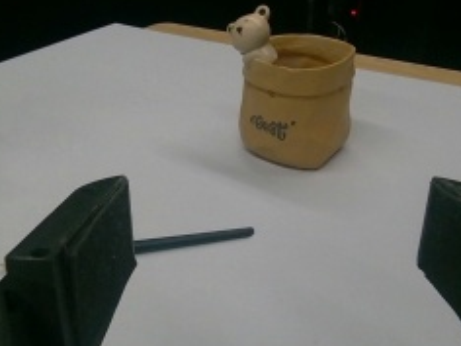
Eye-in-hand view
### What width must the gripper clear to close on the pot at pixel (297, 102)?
7.6 cm

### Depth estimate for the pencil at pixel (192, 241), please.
25.7 cm

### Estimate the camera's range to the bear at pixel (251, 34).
27.9 cm

